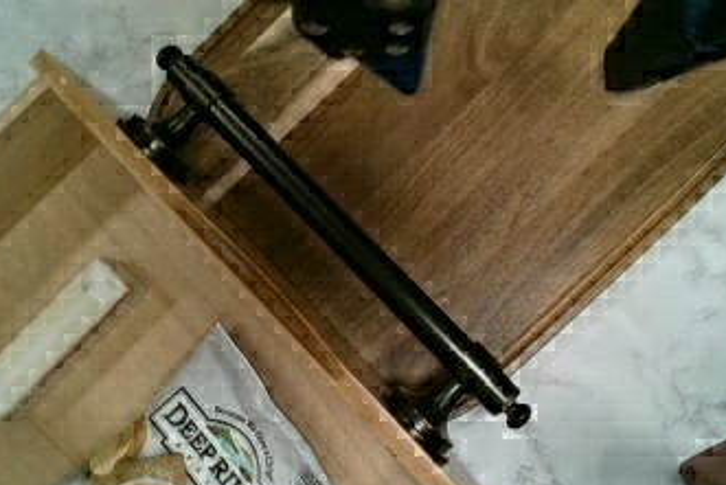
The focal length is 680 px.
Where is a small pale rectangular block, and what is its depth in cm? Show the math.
Location: (47, 339)
Endpoints: (33, 321), (67, 355)
Span in the image = √((67 - 33)² + (355 - 321)²) = 48 px
True span ≈ 2.9 cm
Depth = focal length × true span / span in the image = 680 × 2.9 / 48 = 41.1 cm
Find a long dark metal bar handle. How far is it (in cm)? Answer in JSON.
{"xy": [338, 235], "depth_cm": 38.4}
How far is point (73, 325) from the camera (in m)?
0.417
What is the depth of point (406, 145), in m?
0.457
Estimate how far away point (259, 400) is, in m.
0.416
